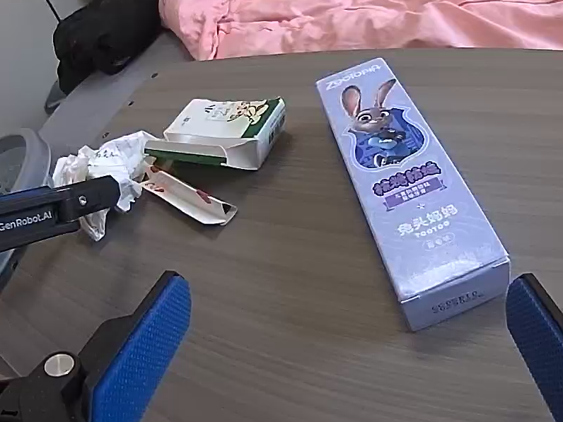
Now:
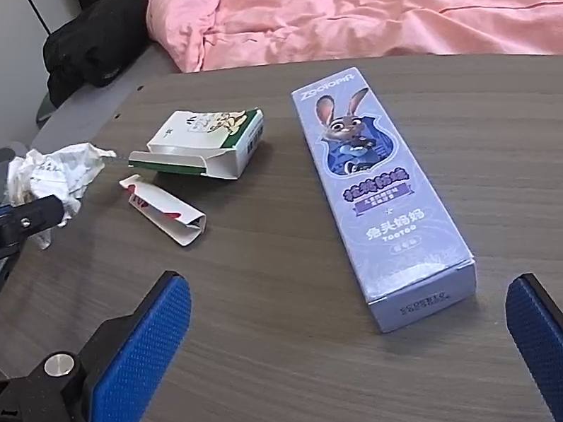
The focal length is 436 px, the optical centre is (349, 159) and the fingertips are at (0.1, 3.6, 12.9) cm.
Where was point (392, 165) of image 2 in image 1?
[422, 158]
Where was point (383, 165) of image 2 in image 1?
[414, 159]
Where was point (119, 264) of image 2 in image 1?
[135, 256]
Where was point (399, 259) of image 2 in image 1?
[433, 256]
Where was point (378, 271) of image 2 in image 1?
[410, 268]
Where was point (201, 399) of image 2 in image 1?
[222, 398]
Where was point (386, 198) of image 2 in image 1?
[418, 193]
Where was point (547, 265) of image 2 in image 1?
out of view
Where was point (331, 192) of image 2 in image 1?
[360, 185]
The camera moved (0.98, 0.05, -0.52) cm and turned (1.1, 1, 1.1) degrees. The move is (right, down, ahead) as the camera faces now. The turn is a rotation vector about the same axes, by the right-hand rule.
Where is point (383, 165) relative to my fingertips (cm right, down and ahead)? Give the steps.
Match in image 1: (414, 159)
Lens distortion: small
With the camera's turn undone = (414, 159) rotated by (-1.1, -1, -1.1) degrees = (406, 166)
Disparity in x = 406 − 383 = 23 px
Pixels from centre = 406 − 349 = 57 px
Depth = (focal length × move right − pixels from centre × move ahead) ÷ disparity = (436 × 0.98 − 57 × (-0.52)) ÷ 23 = (427.28 − (-29.64)) ÷ 23 = 456.92 ÷ 23 = 19.9 cm
Right of the camera = (x − centre x) × depth ÷ focal length = (383 − 349) × 19.9 ÷ 436 = 1.6 cm
Down from the camera = (y − centre y) × depth ÷ focal length = (165 − 159) × 19.9 ÷ 436 = 0.3 cm
From the fingertips = (right, down, depth) − fingertips = (1.6, 0.3, 19.9) − (0.1, 3.6, 12.9) = (1.5, -3.3, 7.0) cm
If I closed now, would that point be between the fingertips? no
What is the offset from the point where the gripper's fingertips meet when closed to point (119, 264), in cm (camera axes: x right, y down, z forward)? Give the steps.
Match in image 1: (135, 256)
Lens distortion: too large to triangulate
Depth ≈ 23.9 cm
Right of the camera ≈ -14.3 cm
Down from the camera ≈ 6.5 cm
From the fingertips = (right, down, depth) − fingertips = (-14.3, 6.5, 23.9) − (0.1, 3.6, 12.9) = (-14.4, 2.9, 11.0) cm
If I closed now, would that point be between the fingertips? no
